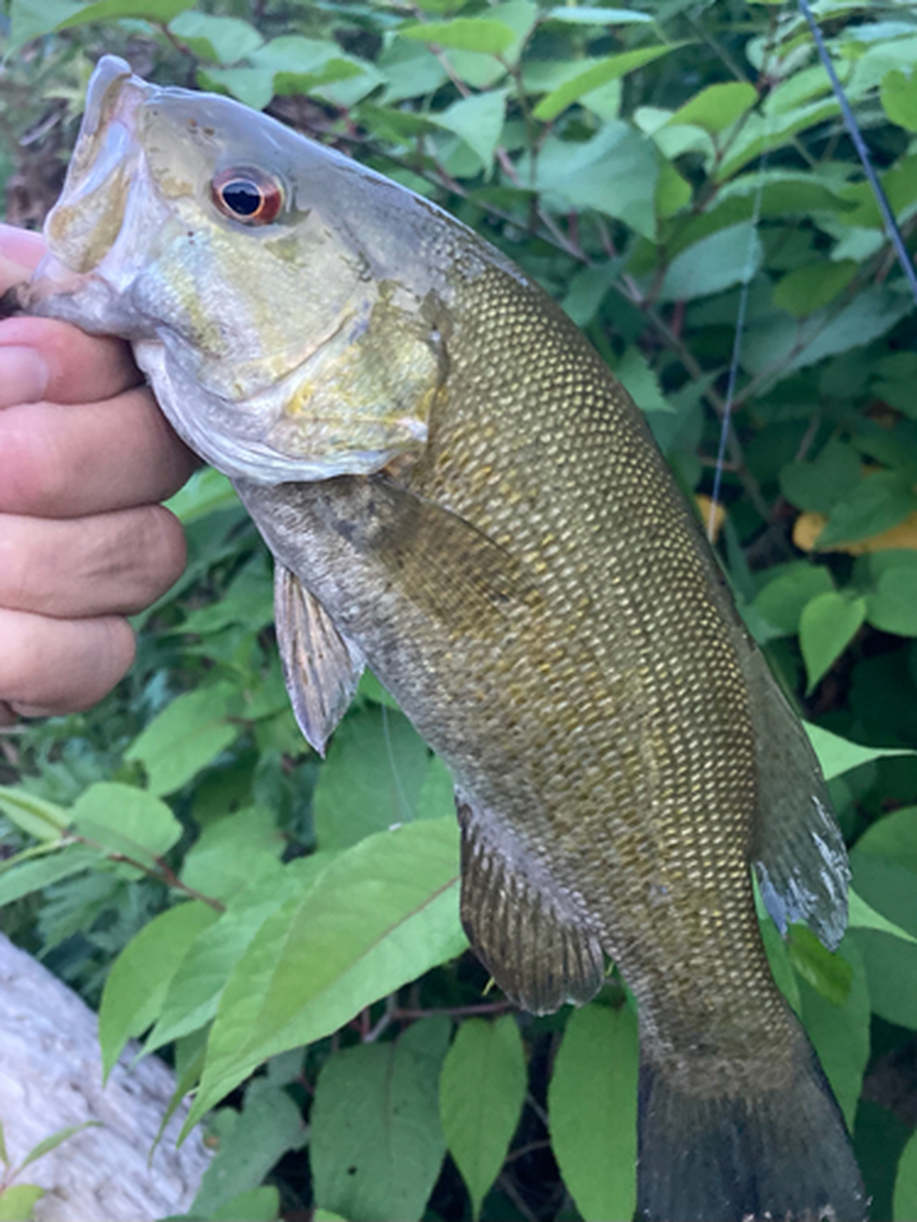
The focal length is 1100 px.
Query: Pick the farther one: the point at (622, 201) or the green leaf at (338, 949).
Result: Seen from the camera, of the point at (622, 201) and the green leaf at (338, 949) the further one is the point at (622, 201).
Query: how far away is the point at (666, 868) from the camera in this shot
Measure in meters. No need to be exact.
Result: The point at (666, 868) sits 0.22 meters from the camera.
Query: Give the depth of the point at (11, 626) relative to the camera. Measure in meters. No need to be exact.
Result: The range from the camera to the point at (11, 626) is 0.20 meters.
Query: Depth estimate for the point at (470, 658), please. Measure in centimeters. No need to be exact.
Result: From the viewpoint of this photo, the point at (470, 658) is 20 centimeters away.
